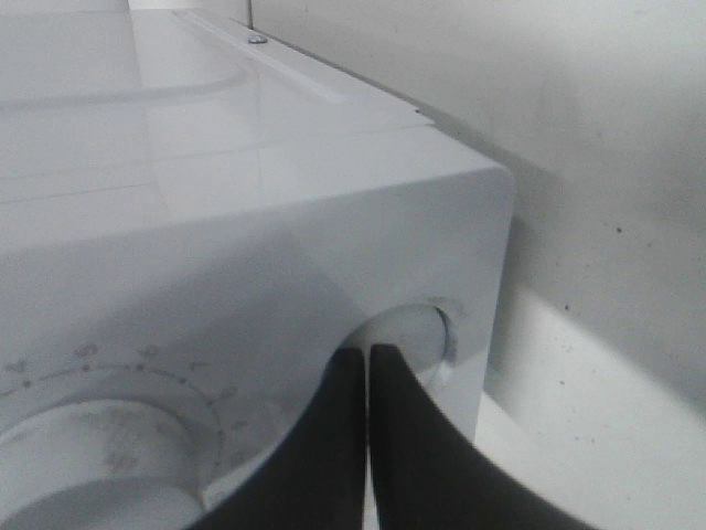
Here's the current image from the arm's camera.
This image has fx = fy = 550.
| farther from viewpoint the spot at <469, 57> vs the spot at <356, 61> | spot at <356, 61> |
| sensor-to-spot at <456, 359> distance (meters) | 0.134 |
| the spot at <521, 163> or the spot at <113, 505> in front | spot at <113, 505> |
